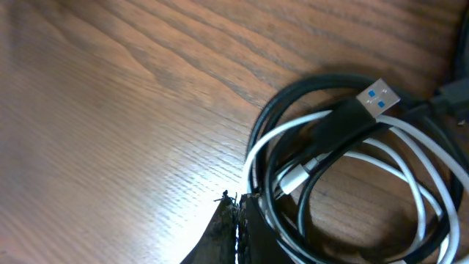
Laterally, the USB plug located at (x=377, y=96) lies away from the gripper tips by sixty-four millimetres to the right.
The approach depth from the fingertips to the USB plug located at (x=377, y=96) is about twenty-nine millimetres.
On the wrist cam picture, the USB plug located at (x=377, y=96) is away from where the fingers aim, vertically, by forty-two millimetres up.
